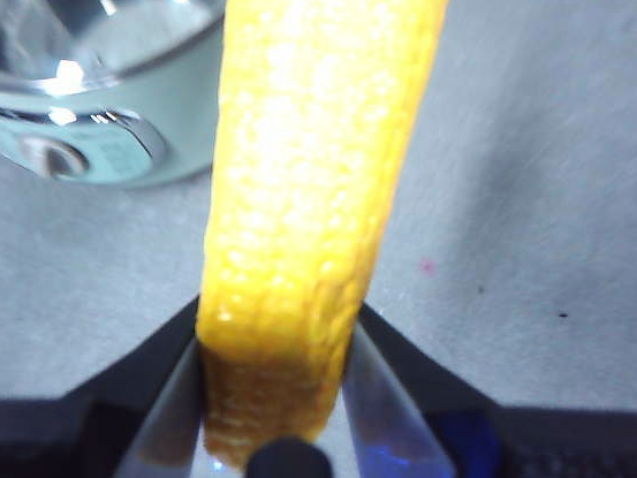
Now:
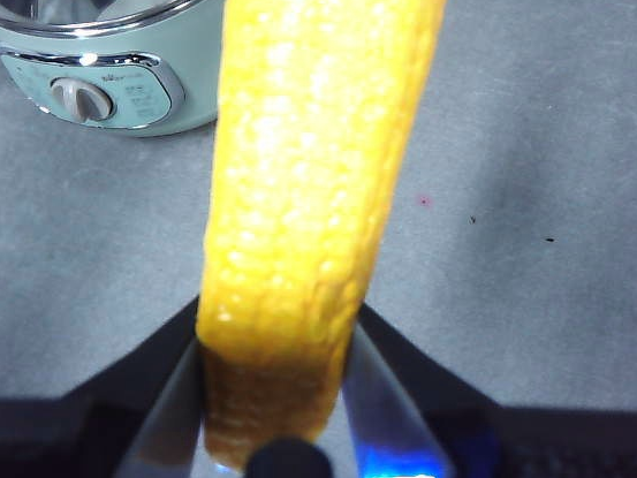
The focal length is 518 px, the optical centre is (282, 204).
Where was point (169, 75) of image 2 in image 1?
[150, 132]
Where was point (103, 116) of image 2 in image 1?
[75, 173]
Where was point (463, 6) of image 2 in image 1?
[470, 46]
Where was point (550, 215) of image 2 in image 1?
[561, 284]
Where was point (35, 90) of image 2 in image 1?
[3, 144]
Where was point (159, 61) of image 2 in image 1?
[138, 119]
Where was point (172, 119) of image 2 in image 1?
[153, 173]
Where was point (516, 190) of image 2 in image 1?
[525, 255]
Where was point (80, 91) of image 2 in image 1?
[50, 150]
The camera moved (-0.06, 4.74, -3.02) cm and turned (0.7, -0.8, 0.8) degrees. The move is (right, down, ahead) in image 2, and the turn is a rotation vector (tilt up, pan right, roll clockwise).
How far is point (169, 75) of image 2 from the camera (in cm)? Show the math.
Same point in image 1: (150, 132)
Lens distortion: small
Without the rotation = (150, 132) rotated by (-0.7, 0.8, -0.8) degrees = (157, 140)
Disparity in y = 140 - 75 = 65 px
Pixels from centre = 140 - 204 = -64 px
Depth = (focal length * move down - pixels from centre * move ahead) / disparity = (518 * 4.74 - (-64) * (-3.02)) / 65 = (2455.32 - 193.28) / 65 = 2262.04 / 65 = 34.8 cm
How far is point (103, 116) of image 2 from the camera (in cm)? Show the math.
Same point in image 1: (75, 173)
Lens distortion: small
Without the rotation = (75, 173) rotated by (-0.7, 0.8, -0.8) degrees = (83, 182)
Disparity in y = 182 - 116 = 66 px
Pixels from centre = 182 - 204 = -22 px
Depth = (focal length * move down - pixels from centre * move ahead) / disparity = (518 * 4.74 - (-22) * (-3.02)) / 66 = (2455.32 - 66.44) / 66 = 2388.88 / 66 = 36.2 cm
